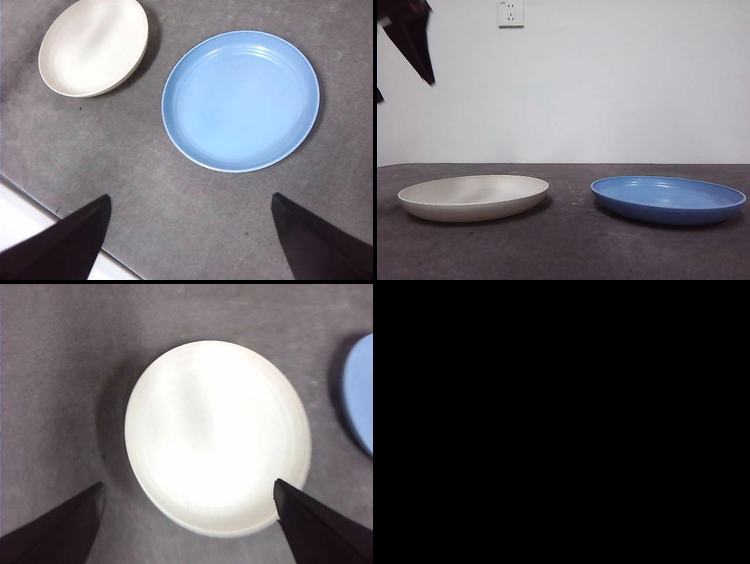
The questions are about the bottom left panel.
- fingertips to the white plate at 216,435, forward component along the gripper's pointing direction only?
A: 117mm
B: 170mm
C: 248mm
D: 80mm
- B
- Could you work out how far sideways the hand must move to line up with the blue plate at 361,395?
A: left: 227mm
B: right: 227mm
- B
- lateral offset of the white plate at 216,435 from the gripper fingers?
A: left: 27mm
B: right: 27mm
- B
